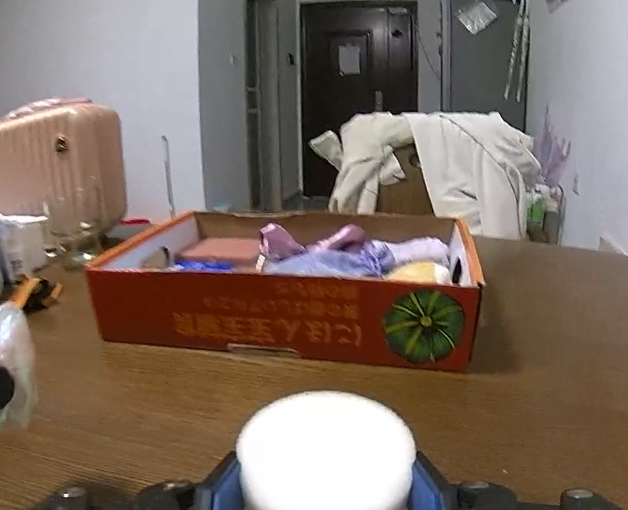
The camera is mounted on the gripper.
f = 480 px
viewer distance to the surface at (464, 89) (meters) = 2.90
the surface at (128, 121) distance from lens (meters) = 2.93
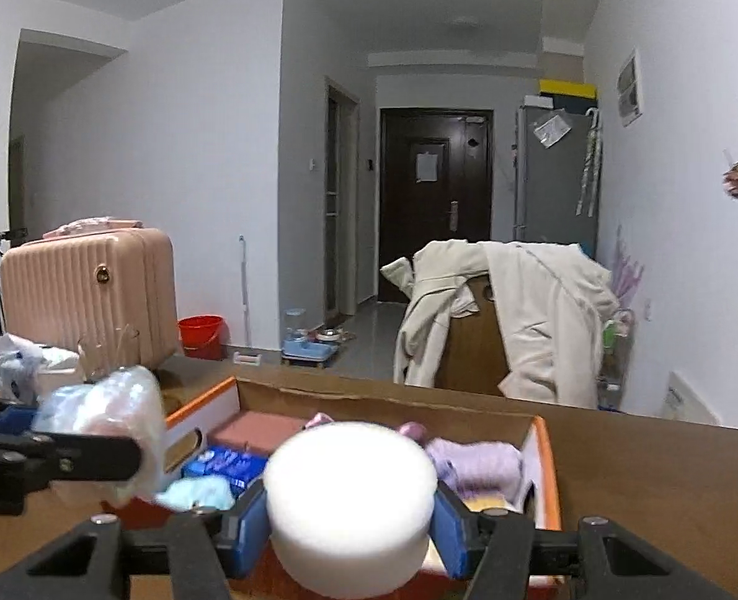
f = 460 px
viewer distance to the surface at (37, 564) (meters) = 0.06
the surface at (241, 223) distance from lens (meters) = 2.90
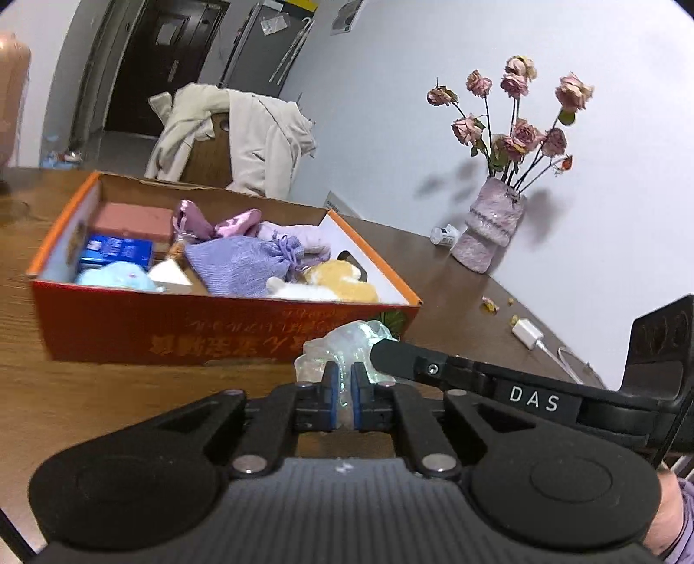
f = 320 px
viewer distance to the surface at (380, 85) (meters) = 1.34
the surface at (601, 132) distance from lens (meters) = 0.55
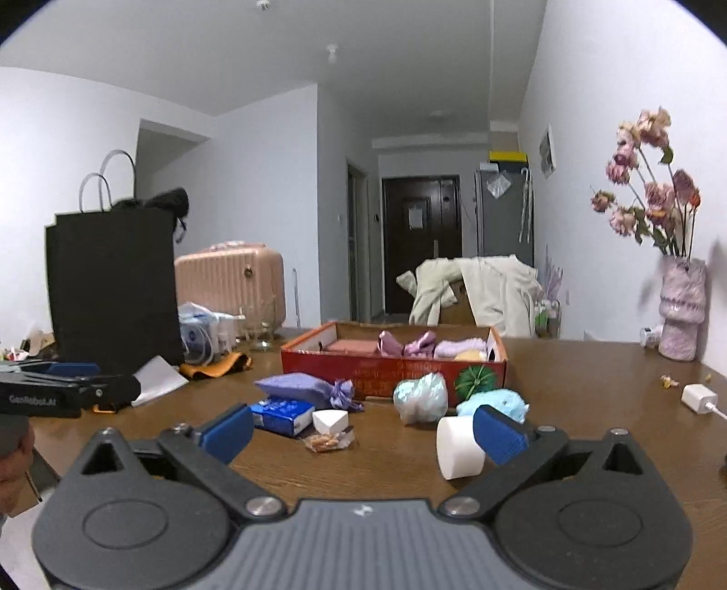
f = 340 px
viewer distance to the surface at (613, 298) (meters) = 1.12
the surface at (185, 184) distance from lens (meters) = 3.31
